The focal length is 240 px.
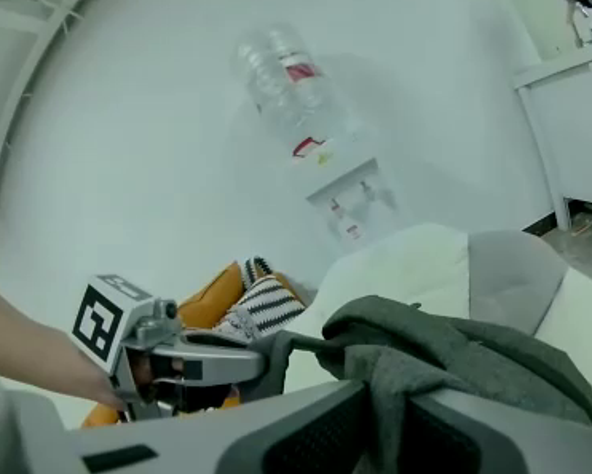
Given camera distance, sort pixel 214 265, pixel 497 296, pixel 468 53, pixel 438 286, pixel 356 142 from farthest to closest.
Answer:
1. pixel 214 265
2. pixel 468 53
3. pixel 356 142
4. pixel 438 286
5. pixel 497 296

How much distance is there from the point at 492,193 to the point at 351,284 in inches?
33.33

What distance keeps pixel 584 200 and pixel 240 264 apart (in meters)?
1.686

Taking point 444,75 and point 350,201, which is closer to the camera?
point 350,201

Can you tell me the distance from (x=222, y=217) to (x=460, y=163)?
1139 millimetres

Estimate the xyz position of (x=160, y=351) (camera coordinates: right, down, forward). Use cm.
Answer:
(-13.1, 10.0, 20.9)

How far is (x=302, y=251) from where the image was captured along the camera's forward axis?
116.3 cm

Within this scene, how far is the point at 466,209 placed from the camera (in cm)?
91.3

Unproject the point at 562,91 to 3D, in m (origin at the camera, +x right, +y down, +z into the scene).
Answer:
(0.911, -0.601, 0.460)

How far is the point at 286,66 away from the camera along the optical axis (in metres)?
0.697

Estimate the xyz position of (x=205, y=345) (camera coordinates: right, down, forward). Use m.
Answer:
(-0.102, 0.112, 0.250)

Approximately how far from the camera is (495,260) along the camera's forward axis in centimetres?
44.0

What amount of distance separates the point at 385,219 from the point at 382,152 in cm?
21.3

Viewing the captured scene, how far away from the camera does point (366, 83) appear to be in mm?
894

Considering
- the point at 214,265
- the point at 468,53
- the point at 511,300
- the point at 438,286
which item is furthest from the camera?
the point at 214,265

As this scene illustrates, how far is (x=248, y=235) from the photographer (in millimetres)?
1206

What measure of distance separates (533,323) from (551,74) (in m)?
0.926

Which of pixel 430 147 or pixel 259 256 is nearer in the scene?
pixel 430 147

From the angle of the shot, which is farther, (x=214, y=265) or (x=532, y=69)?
(x=214, y=265)

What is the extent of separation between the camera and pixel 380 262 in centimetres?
62.4

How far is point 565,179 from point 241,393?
53.96 inches

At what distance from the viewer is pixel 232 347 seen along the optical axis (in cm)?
26.3

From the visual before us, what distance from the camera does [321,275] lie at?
1174mm
